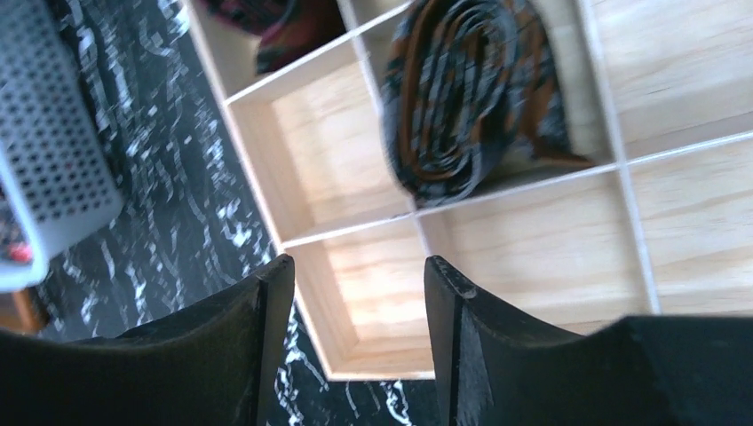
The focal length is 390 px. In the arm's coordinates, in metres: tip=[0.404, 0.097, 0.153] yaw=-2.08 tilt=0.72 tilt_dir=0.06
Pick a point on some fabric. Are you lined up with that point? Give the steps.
Fabric: pixel (471, 93)
Going straight down, the gripper lands at: (427, 207)
Gap right in the image ≈ 0.021 m
Gap up in the image ≈ 0.065 m
Image right, in the arm's axes = (cos(yaw), sin(yaw)) = (cos(-2.08), sin(-2.08)) = (-0.487, -0.873)
Image up, in the arm's axes = (-sin(yaw), cos(yaw)) = (0.873, -0.487)
Move = gap right * image right + gap up * image up = 0.021 * (-0.487, -0.873) + 0.065 * (0.873, -0.487) = (0.047, -0.050) m
Goal = tip + move = (0.404, 0.097) + (0.047, -0.050) = (0.451, 0.047) m
Length of the move = sqrt(0.047^2 + (-0.050)^2) = 0.069 m
Lined up (within 0.02 m)? 0.069 >= 0.02, so no
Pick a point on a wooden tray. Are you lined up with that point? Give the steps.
Wooden tray: pixel (607, 241)
Going straight down, the gripper lands at: (427, 207)
Gap right in the image ≈ 0.102 m
Gap up in the image ≈ -0.022 m
Image right, in the arm's axes = (cos(yaw), sin(yaw)) = (cos(-2.08), sin(-2.08)) = (-0.487, -0.873)
Image up, in the arm's axes = (-sin(yaw), cos(yaw)) = (0.873, -0.487)
Move = gap right * image right + gap up * image up = 0.102 * (-0.487, -0.873) + (-0.022) * (0.873, -0.487) = (-0.069, -0.078) m
Goal = tip + move = (0.404, 0.097) + (-0.069, -0.078) = (0.335, 0.019) m
Length of the move = sqrt((-0.069)^2 + (-0.078)^2) = 0.104 m
Lined up (within 0.02 m)? 0.104 >= 0.02, so no
